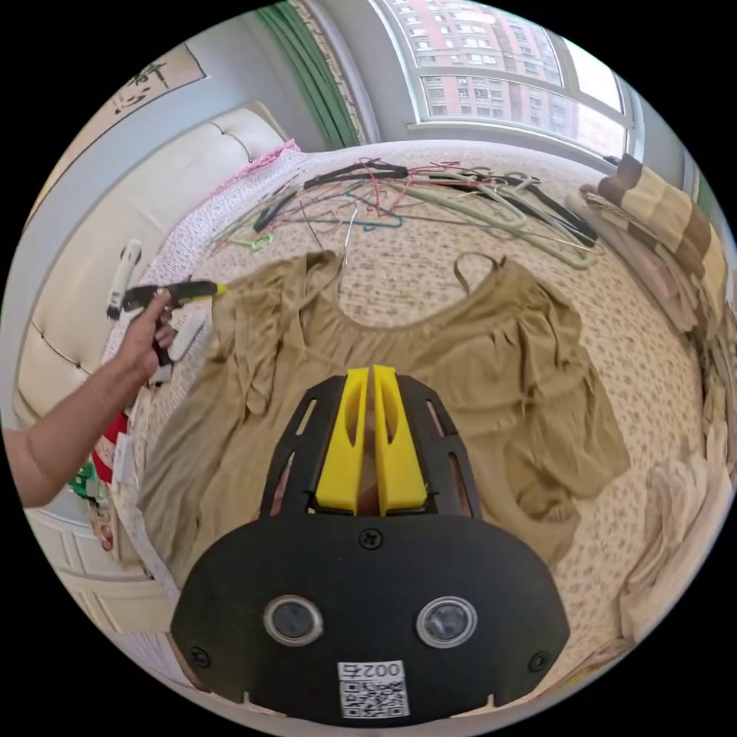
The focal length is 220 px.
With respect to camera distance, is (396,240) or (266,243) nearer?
(396,240)

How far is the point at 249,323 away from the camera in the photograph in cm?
33.0

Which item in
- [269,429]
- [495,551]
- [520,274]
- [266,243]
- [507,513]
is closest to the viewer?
[495,551]

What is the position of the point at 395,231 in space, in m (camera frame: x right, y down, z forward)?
(0.051, -0.301, 0.395)

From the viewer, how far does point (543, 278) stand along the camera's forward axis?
0.261 metres

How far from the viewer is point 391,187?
478 mm

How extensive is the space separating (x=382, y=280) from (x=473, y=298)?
0.164 metres

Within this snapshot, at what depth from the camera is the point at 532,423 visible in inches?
6.91

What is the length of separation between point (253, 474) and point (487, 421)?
283 mm

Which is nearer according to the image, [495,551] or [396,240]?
[495,551]

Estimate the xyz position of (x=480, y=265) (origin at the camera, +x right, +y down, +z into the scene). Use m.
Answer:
(0.180, -0.182, 0.306)

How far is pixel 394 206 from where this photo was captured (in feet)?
1.432

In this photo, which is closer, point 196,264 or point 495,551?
point 495,551

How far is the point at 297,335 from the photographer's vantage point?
29.8 cm

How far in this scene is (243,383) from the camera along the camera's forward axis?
0.953ft

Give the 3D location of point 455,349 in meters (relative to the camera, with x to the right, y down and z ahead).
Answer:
(0.079, -0.024, 0.194)

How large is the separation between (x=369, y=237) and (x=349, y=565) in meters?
0.499

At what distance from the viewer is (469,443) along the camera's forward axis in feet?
0.594

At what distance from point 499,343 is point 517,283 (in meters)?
0.082

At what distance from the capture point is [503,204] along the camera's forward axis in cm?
31.4

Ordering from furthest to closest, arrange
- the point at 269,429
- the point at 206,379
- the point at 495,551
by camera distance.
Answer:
1. the point at 206,379
2. the point at 269,429
3. the point at 495,551

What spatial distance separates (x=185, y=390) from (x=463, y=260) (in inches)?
24.51

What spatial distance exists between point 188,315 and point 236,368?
17.53 inches
